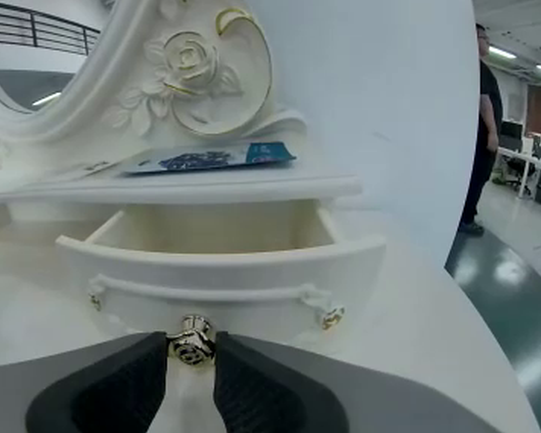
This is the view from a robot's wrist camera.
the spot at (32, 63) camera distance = 1.833 m
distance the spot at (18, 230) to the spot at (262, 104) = 0.430 m
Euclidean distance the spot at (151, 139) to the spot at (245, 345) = 0.243 m
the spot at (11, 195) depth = 0.140 m
